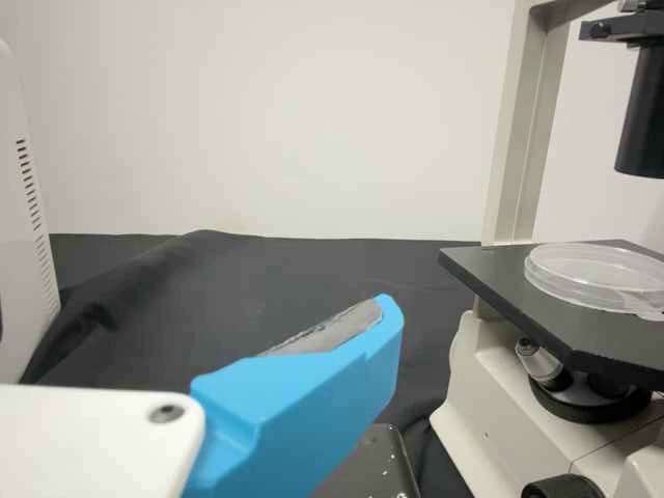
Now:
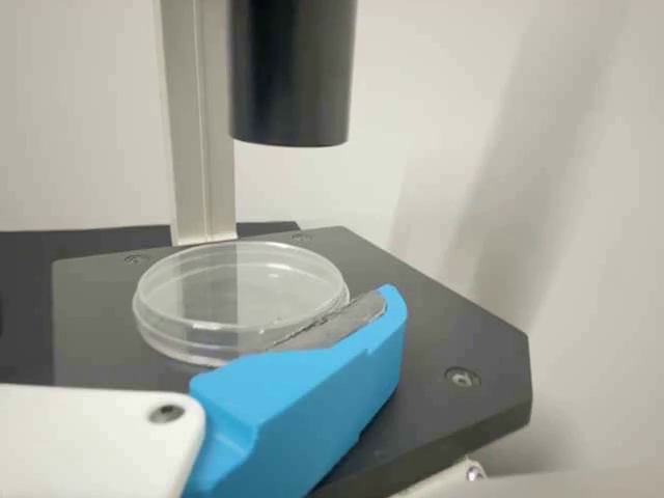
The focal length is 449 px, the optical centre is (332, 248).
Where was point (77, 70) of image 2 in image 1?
[339, 143]
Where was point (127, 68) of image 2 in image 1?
[374, 143]
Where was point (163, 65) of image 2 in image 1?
[505, 150]
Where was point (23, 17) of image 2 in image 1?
[311, 106]
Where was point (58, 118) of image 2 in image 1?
[319, 178]
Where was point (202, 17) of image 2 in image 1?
[537, 119]
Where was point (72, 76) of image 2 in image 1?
[335, 148]
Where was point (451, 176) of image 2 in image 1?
out of view
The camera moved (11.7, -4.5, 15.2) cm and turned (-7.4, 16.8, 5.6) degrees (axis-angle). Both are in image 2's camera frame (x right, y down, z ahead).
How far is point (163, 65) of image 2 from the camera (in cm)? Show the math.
Same point in image 1: (505, 150)
Lens distortion: small
Without the rotation = (505, 150) rotated by (7.4, -16.8, -5.6) degrees = (357, 85)
Parallax in x = 357 - 163 = 194 px
Pixels from centre = 357 - 332 = 25 px
Depth = (focal length * move right - pixels from centre * move ahead) / parallax = (449 * 11.7 - 25 * 15.2) / 194 = (5253.3 - 380) / 194 = 4873.3 / 194 = 25.1 cm
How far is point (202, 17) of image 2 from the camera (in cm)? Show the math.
Same point in image 1: (537, 119)
Lens distortion: small
Without the rotation = (537, 119) rotated by (7.4, -16.8, -5.6) degrees = (383, 54)
Parallax in x = 383 - 202 = 181 px
Pixels from centre = 383 - 332 = 51 px
Depth = (focal length * move right - pixels from centre * move ahead) / parallax = (449 * 11.7 - 51 * 15.2) / 181 = (5253.3 - 775.2) / 181 = 4478.1 / 181 = 24.7 cm
